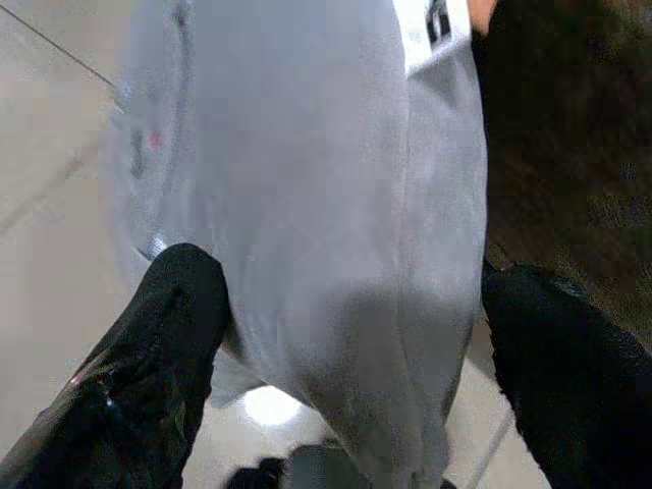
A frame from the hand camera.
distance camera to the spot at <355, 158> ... 73 millimeters
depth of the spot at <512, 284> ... 87 millimeters
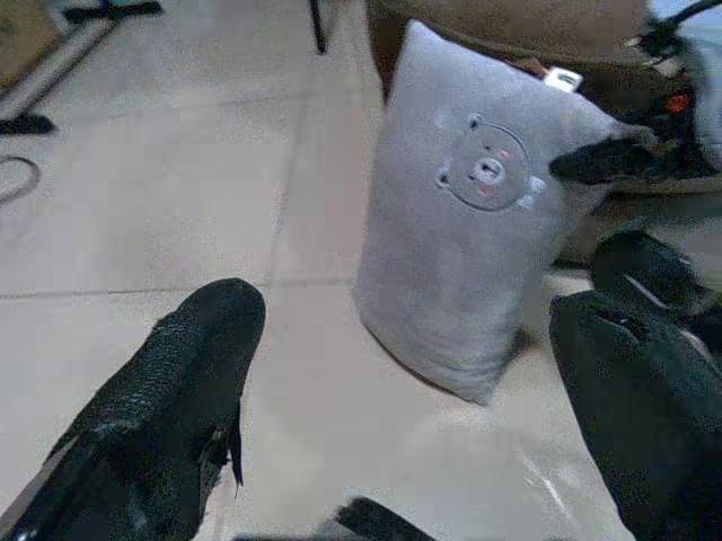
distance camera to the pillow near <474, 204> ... 426 millimeters
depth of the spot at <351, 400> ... 620 millimeters
